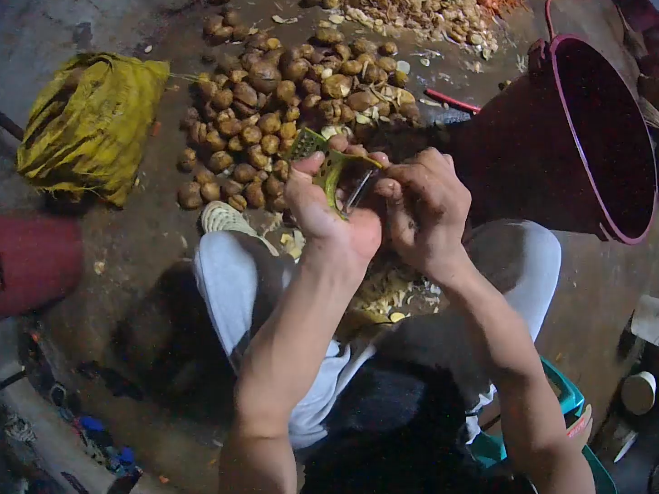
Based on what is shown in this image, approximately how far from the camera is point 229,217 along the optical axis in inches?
29.74

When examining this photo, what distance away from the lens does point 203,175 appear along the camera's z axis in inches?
30.35

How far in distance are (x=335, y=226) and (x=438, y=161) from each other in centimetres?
10.6

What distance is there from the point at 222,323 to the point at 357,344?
10.12 inches

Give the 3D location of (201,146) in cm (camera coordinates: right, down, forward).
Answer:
(-39.8, -31.3, 75.6)

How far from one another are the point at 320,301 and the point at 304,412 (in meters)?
0.24

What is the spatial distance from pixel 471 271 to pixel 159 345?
1.06 m

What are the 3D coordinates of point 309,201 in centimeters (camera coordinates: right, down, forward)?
(-1.6, -3.7, 22.2)

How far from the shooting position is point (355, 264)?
237 mm

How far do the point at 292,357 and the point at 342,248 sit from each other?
5.03 inches

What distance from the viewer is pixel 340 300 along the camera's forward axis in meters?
0.26

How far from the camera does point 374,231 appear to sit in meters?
0.24

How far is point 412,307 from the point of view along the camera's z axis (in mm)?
852

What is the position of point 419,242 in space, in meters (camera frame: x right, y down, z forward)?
(0.076, -0.004, 0.226)

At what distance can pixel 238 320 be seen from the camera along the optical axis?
31.3cm

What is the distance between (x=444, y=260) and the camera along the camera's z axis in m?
0.23

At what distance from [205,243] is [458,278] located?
11.38 inches

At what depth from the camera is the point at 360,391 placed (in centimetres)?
40.6
